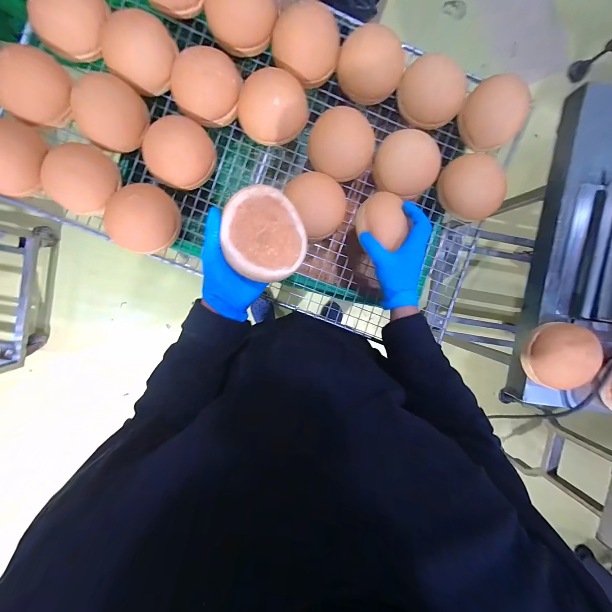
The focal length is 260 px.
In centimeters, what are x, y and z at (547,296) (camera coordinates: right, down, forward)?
(42.1, -1.6, 45.0)

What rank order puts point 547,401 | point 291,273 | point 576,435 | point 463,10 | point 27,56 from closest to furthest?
point 291,273 < point 27,56 < point 547,401 < point 576,435 < point 463,10

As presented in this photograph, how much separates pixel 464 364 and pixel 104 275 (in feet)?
5.885

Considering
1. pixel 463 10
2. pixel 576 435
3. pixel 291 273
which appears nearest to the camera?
pixel 291 273

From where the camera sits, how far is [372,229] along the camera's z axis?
416 mm

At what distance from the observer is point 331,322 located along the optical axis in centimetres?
50.1

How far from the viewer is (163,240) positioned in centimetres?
45.8

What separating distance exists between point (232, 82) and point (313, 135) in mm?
156

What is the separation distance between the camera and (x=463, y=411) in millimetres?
364

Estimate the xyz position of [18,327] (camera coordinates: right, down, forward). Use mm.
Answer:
(-1284, 96, 1156)

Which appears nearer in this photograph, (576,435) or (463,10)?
(576,435)

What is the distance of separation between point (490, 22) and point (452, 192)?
5.335 feet

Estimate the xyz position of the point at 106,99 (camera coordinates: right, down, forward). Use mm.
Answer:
(-332, -343, 431)

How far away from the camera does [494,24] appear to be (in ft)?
4.251

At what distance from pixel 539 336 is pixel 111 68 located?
82.9 cm

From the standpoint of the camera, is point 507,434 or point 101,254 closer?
point 101,254

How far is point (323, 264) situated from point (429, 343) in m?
0.263

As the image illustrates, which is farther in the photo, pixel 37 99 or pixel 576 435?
pixel 576 435

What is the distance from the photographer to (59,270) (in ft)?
4.304

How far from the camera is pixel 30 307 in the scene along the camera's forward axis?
1.216 m

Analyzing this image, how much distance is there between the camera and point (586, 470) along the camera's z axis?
1.079m

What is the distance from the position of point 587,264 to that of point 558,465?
1.330 metres

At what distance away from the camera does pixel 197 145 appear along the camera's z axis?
44.1 centimetres
